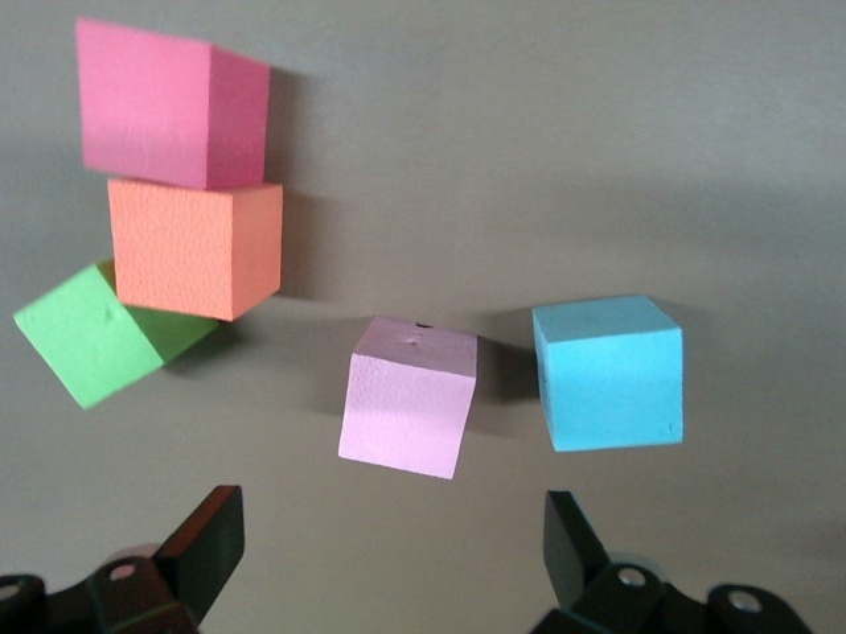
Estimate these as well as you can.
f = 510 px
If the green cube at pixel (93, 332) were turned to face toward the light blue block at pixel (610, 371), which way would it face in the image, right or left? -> right
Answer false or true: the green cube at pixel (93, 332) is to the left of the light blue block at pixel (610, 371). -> true
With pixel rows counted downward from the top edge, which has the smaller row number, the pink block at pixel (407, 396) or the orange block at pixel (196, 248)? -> the orange block
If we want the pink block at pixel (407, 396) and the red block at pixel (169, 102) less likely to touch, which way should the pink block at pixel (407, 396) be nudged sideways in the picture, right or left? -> right
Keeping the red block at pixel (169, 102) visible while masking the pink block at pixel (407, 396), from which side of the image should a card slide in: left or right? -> right
